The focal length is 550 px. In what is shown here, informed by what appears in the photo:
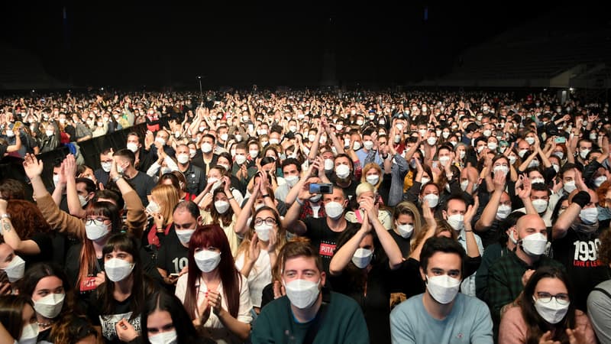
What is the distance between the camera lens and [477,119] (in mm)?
17078

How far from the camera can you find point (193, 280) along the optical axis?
3676 mm

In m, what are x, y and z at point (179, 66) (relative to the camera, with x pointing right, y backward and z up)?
(-12.68, -54.97, 10.61)

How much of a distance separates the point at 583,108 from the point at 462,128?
332 inches

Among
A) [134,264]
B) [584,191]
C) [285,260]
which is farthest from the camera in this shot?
[584,191]

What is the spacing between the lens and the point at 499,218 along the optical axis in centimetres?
580

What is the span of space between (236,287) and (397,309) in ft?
3.69

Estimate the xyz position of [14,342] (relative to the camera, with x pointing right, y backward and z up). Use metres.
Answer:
(-1.60, -3.01, -0.94)

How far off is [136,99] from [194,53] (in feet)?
79.2

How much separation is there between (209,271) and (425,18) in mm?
54203

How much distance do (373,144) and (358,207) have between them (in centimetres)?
386

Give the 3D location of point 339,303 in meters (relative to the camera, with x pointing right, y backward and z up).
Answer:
(0.18, -2.92, -0.70)

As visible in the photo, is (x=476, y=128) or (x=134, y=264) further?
(x=476, y=128)

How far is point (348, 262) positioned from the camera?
3.77m

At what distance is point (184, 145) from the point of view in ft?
27.1

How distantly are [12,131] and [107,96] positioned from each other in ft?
84.2

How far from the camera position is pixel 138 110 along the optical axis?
22.7 metres

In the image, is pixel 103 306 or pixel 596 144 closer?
pixel 103 306

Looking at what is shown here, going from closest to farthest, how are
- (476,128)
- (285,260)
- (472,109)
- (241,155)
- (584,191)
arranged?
1. (285,260)
2. (584,191)
3. (241,155)
4. (476,128)
5. (472,109)

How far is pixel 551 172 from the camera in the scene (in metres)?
8.56

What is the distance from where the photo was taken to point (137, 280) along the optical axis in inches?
145

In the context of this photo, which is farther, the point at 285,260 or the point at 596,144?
the point at 596,144

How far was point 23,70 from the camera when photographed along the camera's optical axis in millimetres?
45875
